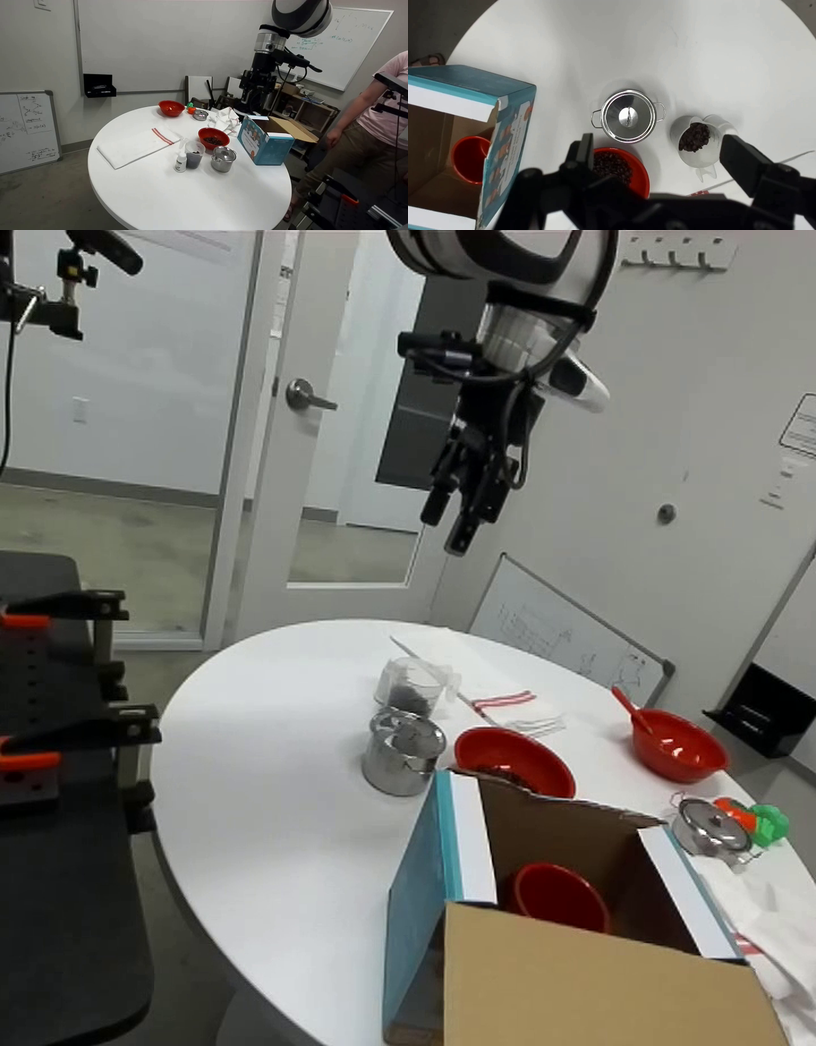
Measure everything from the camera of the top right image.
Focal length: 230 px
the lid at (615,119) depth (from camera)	43 cm
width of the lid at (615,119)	10 cm
